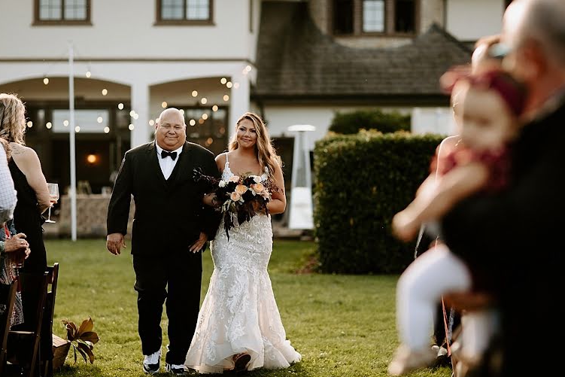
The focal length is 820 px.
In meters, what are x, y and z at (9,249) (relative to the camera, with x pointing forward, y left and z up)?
(5.56, 1.85, -0.41)

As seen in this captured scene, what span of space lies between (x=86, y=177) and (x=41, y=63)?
12.5 ft

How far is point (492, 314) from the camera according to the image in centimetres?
235

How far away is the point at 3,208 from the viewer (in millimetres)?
4903

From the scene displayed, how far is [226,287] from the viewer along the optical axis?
23.7 ft

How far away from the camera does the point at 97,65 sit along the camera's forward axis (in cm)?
2348

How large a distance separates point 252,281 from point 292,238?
1436 cm

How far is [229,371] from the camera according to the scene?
7.15 metres

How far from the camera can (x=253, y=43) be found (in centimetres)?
2467

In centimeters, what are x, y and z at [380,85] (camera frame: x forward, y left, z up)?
(2424, -289, 304)

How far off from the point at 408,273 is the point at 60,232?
20198mm

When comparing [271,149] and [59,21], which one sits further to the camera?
[59,21]

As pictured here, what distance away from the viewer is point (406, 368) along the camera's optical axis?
8.56ft

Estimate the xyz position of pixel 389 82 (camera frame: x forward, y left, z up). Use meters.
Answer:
(24.26, -3.16, 3.13)

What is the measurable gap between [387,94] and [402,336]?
21.8 meters

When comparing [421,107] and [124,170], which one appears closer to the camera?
[124,170]

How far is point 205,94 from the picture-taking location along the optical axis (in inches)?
975

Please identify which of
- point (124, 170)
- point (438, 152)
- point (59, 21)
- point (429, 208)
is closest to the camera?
point (429, 208)

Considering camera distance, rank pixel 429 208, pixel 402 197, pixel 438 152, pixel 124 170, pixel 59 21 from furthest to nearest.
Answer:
pixel 59 21, pixel 402 197, pixel 124 170, pixel 438 152, pixel 429 208

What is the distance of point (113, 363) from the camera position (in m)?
7.54

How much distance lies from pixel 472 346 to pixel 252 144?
509 centimetres

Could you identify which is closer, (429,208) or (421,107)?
(429,208)

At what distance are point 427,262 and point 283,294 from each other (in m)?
9.68
